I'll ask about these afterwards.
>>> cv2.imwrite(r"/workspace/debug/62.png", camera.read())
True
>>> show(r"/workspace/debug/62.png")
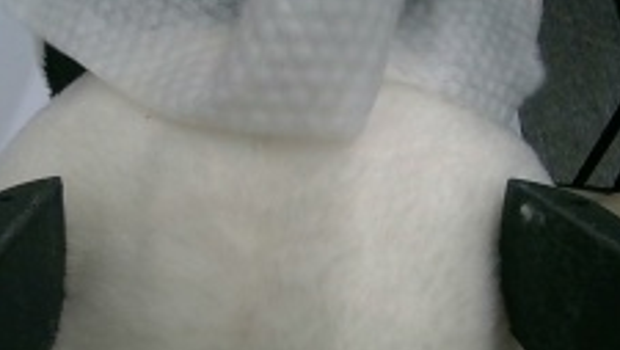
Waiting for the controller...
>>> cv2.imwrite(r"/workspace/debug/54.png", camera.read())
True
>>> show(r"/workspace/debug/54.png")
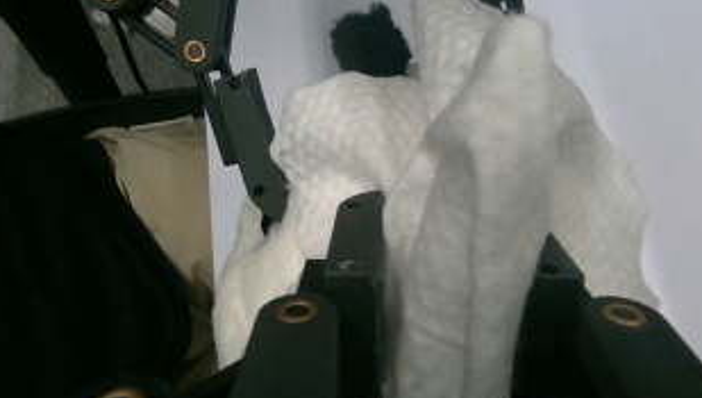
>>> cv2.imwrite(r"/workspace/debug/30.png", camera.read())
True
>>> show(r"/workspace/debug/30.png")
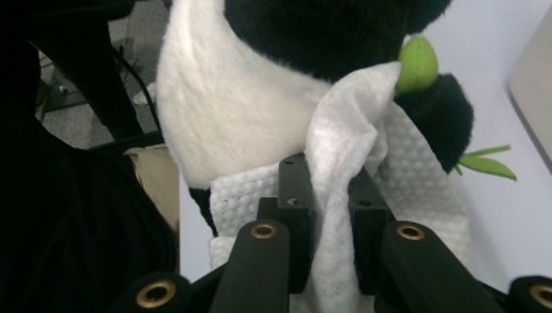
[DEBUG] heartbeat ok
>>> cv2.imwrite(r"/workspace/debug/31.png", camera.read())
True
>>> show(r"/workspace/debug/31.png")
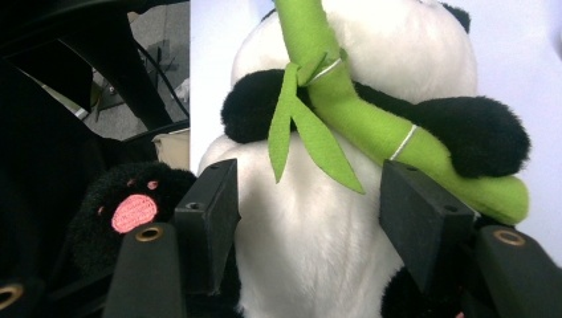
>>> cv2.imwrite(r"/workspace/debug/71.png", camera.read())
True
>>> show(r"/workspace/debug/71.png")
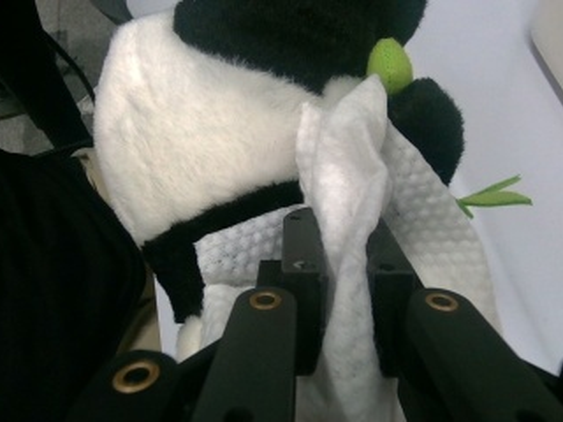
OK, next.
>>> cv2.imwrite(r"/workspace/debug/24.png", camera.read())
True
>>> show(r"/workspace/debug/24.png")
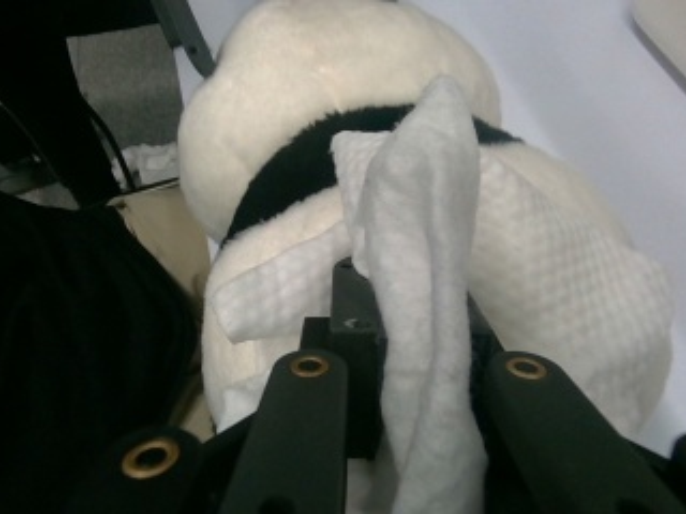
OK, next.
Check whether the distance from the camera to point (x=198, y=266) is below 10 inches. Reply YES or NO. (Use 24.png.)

NO

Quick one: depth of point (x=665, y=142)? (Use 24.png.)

From the lens, point (x=665, y=142) is about 10 inches away.

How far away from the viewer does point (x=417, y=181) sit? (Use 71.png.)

By my estimate, point (x=417, y=181) is 4 inches from the camera.

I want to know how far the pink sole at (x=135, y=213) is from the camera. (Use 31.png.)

From the lens, the pink sole at (x=135, y=213) is about 4 inches away.

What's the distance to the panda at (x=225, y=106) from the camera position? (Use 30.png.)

The panda at (x=225, y=106) sits 5 inches from the camera.

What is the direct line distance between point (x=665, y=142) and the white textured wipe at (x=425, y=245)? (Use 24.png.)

Point (x=665, y=142) and the white textured wipe at (x=425, y=245) are 10 inches apart.

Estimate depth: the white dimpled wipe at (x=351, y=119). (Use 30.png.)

Relative to the camera, the white dimpled wipe at (x=351, y=119) sits at a depth of 4 inches.

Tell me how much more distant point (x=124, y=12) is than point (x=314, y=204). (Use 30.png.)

With point (x=314, y=204) set to zero depth, point (x=124, y=12) sits at 12 inches.

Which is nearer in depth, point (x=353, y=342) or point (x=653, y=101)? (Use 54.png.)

Between point (x=353, y=342) and point (x=653, y=101), the one closer to the camera is point (x=353, y=342).

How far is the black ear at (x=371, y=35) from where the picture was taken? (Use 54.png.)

The distance from the camera to the black ear at (x=371, y=35) comes out to 11 inches.

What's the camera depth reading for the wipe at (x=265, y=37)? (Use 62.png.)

By my estimate, the wipe at (x=265, y=37) is 4 inches from the camera.

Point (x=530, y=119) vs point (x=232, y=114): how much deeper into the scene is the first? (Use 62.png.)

The offset in depth of point (x=530, y=119) relative to point (x=232, y=114) is 40 inches.

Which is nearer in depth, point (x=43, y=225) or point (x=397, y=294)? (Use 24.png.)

Measured from the camera, the closer of point (x=43, y=225) and point (x=397, y=294) is point (x=397, y=294).

